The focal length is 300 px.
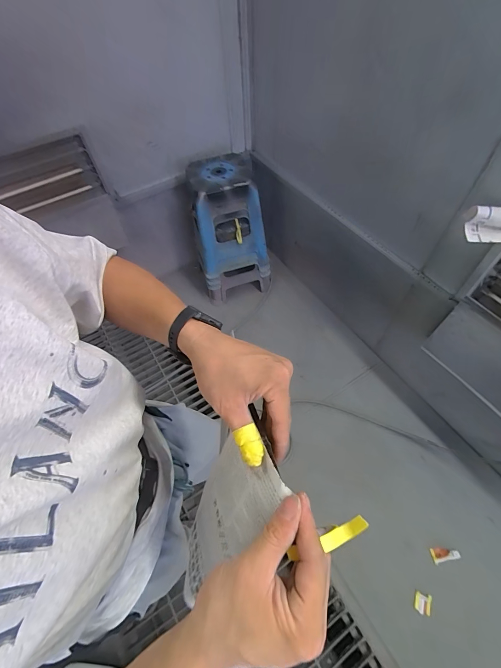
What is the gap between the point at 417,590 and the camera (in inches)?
42.30

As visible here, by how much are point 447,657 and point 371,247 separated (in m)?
1.39

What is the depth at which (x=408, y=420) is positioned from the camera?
4.499 feet

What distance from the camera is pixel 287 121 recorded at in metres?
1.31

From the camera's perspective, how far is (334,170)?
133.1 cm

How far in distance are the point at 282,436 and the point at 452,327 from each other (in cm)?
103.6

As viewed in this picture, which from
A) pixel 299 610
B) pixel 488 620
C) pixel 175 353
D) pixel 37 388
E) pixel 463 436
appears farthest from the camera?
pixel 463 436

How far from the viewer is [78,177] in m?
1.18

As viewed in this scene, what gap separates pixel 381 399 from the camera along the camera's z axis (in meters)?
1.45

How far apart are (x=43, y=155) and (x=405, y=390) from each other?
70.21 inches

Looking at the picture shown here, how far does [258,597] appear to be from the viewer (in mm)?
210

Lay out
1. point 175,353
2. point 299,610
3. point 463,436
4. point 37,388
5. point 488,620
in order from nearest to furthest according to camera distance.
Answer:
point 299,610, point 37,388, point 175,353, point 488,620, point 463,436

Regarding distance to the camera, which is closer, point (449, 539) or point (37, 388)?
point (37, 388)

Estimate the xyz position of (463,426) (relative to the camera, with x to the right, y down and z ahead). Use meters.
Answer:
(0.877, 0.380, 1.254)

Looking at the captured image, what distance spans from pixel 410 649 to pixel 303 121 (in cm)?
193.5

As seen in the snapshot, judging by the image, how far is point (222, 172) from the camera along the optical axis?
4.213 feet

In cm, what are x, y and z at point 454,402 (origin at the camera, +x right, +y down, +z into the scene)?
(85.4, 28.5, 127.1)

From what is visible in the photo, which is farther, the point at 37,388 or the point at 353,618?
the point at 353,618

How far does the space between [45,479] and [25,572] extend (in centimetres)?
5.6

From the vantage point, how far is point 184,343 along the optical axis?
1.010 feet

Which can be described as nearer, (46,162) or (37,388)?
(37,388)

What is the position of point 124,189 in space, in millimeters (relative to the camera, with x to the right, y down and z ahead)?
(-551, -632, 1333)

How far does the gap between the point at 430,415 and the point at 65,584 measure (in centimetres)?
146.9
